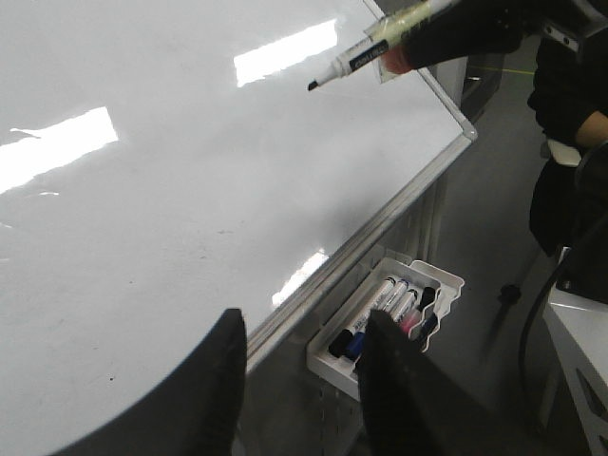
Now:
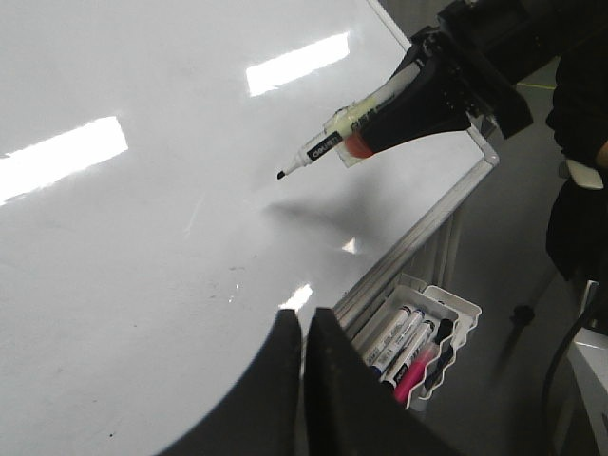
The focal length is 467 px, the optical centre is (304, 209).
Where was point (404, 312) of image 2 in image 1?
[389, 282]
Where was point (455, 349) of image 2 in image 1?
[439, 317]
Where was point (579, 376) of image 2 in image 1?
[553, 335]
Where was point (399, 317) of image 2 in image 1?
[384, 287]
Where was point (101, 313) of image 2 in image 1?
[98, 270]
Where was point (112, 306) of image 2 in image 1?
[109, 264]
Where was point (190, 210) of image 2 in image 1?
[179, 178]
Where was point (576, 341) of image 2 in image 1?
[550, 302]
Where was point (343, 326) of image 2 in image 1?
[327, 285]
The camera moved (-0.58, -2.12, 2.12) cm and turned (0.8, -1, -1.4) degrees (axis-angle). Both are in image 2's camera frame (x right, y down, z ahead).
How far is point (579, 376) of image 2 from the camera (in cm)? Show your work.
Match in image 1: (553, 335)
Lens distortion: small
With the camera's turn undone = (553, 335) rotated by (-0.8, 1, 1.4) degrees = (561, 349)
Parallax in y = 349 − 376 = -27 px
Pixels from centre = 349 − 209 = 140 px
Depth = (focal length × move down − pixels from centre × move ahead) ÷ parallax = (467 × (-2.12) − 140 × 2.12) ÷ (-27) = (-990.04 − 296.8) ÷ (-27) = -1286.84 ÷ (-27) = 47.7 cm
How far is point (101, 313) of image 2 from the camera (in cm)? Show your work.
Match in image 1: (98, 270)
Lens distortion: small
With the camera's turn undone = (98, 270) rotated by (-0.8, 1, 1.4) degrees = (106, 271)
Parallax in y = 271 − 313 = -42 px
Pixels from centre = 271 − 209 = 62 px
Depth = (focal length × move down − pixels from centre × move ahead) ÷ parallax = (467 × (-2.12) − 62 × 2.12) ÷ (-42) = (-990.04 − 131.44) ÷ (-42) = -1121.48 ÷ (-42) = 26.7 cm
